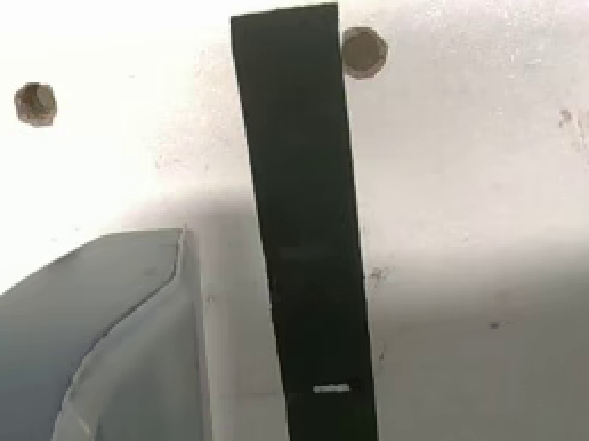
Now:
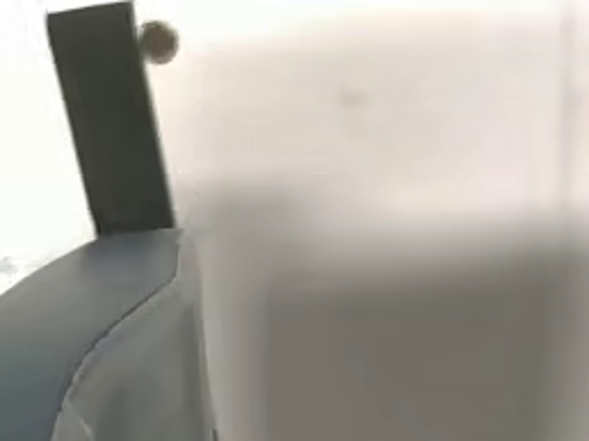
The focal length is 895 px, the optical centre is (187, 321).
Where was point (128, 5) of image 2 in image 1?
[332, 8]
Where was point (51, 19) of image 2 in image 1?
[235, 23]
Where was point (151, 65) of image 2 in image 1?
[351, 77]
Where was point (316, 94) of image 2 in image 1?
[546, 116]
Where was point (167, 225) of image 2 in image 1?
[353, 264]
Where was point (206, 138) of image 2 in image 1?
[409, 164]
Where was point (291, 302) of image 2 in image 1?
[489, 357]
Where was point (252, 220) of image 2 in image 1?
[453, 261]
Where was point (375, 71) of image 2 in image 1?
out of view
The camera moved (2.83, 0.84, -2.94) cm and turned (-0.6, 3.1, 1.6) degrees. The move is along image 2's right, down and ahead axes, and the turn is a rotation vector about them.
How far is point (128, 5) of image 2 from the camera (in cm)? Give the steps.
In image 1: (332, 8)
Lens distortion: small
With the camera's turn undone = (332, 8) rotated by (0.6, -3.1, -1.6) degrees = (274, -4)
Shift in x = 274 − 128 = 146 px
Pixels from centre = 274 − 187 = 87 px
Depth = (focal length × move right − pixels from centre × move ahead) / shift = (895 × 2.83 − 87 × (-2.94)) / 146 = (2532.85 − (-255.78)) / 146 = 2788.63 / 146 = 19.1 cm
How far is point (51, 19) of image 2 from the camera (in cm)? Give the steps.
In image 1: (235, 23)
Lens distortion: small
With the camera's turn undone = (235, 23) rotated by (0.6, -3.1, -1.6) degrees = (178, 12)
Shift in x = 178 − 51 = 127 px
Pixels from centre = 178 − 187 = -9 px
Depth = (focal length × move right − pixels from centre × move ahead) / shift = (895 × 2.83 − (-9) × (-2.94)) / 127 = (2532.85 − 26.46) / 127 = 2506.39 / 127 = 19.7 cm
